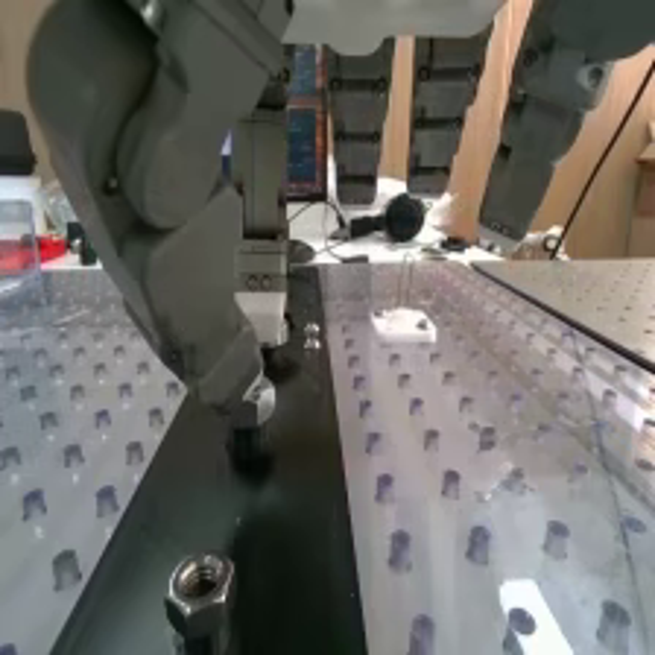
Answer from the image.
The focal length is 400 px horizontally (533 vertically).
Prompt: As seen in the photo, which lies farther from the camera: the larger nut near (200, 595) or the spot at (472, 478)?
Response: the spot at (472, 478)

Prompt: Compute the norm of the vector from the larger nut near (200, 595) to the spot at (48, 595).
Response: 5.4 cm

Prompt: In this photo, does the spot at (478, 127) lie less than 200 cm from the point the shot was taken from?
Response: no

